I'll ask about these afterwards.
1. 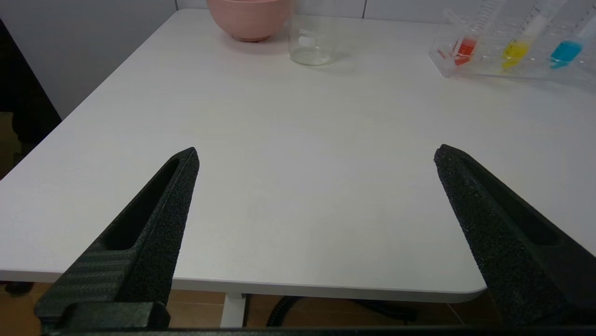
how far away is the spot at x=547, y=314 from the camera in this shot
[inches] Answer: 2.6 inches
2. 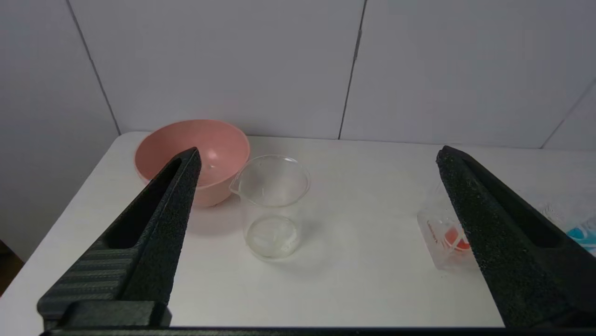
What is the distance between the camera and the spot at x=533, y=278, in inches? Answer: 2.7 inches
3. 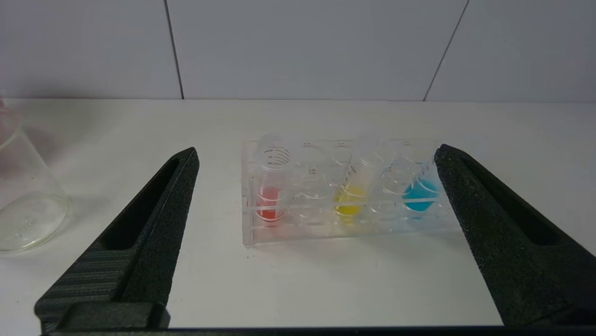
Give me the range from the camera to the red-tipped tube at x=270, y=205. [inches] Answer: 10.7 inches
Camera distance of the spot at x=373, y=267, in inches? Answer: 11.5 inches
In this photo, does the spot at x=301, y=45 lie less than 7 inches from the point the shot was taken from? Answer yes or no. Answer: No
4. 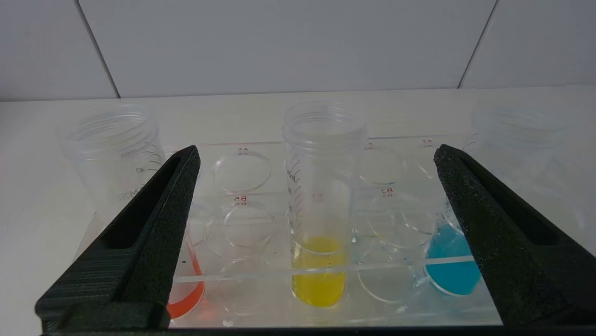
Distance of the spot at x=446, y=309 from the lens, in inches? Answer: 7.1 inches
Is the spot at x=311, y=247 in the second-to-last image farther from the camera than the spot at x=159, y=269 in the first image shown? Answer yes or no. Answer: Yes
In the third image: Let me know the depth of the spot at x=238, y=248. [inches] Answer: 11.7 inches
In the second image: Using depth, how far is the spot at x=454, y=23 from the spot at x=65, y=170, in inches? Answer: 29.4 inches
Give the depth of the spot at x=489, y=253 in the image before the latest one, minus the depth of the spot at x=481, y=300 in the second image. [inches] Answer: -10.5 inches
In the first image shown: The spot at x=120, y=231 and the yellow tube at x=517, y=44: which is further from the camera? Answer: The yellow tube at x=517, y=44
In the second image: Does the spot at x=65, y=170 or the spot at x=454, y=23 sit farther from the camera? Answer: The spot at x=65, y=170
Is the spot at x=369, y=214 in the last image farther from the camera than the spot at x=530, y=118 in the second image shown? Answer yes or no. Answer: No
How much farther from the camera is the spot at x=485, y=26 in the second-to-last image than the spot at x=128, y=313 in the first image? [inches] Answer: 15.2 inches
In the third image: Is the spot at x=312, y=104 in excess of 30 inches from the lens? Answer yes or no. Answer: No
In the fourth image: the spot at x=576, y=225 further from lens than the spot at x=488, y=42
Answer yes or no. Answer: No
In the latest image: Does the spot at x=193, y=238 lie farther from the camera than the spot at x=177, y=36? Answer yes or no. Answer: No
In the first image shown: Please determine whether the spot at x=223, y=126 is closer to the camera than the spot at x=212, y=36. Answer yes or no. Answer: Yes
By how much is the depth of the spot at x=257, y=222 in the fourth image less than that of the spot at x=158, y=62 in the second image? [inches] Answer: 9.1 inches
